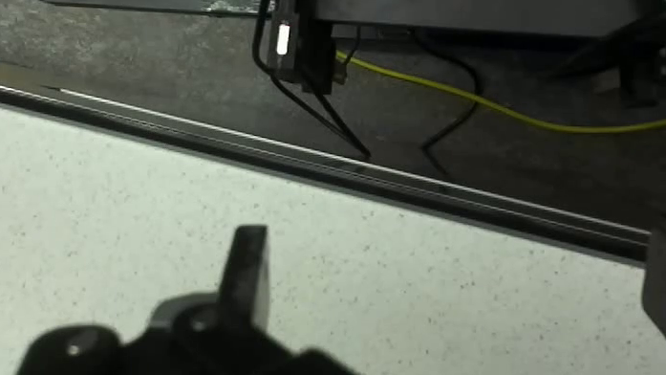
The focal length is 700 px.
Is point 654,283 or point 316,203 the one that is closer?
point 654,283

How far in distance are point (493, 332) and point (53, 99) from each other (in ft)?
1.06

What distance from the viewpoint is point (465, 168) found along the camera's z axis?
133.7cm

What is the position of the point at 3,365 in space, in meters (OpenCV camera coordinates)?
(-0.208, 0.112, 0.443)

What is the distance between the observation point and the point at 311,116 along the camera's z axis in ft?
4.56

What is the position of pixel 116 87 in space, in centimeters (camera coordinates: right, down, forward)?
(-45.6, -21.0, 145.6)

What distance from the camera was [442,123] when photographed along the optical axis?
4.440 feet

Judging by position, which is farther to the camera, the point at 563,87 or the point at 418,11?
the point at 563,87

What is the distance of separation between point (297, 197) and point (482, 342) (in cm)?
12.7

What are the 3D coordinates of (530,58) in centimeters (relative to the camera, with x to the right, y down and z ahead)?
(36.6, -23.9, 129.9)

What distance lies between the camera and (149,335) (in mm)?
120

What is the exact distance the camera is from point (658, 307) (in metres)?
0.16

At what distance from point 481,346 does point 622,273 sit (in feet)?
0.27

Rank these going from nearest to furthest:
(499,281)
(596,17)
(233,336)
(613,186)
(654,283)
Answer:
(233,336) → (654,283) → (499,281) → (596,17) → (613,186)

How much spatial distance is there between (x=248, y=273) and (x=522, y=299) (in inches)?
10.78

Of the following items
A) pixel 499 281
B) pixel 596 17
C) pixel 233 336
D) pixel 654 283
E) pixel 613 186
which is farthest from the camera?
pixel 613 186

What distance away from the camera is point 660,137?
126.5 centimetres

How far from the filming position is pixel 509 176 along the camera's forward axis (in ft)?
4.33

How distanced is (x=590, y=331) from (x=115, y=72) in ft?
4.17

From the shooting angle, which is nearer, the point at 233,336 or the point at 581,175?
the point at 233,336

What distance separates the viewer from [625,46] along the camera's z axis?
44.9 cm

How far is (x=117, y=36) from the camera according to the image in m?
1.45

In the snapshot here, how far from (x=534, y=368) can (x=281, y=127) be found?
1069 mm
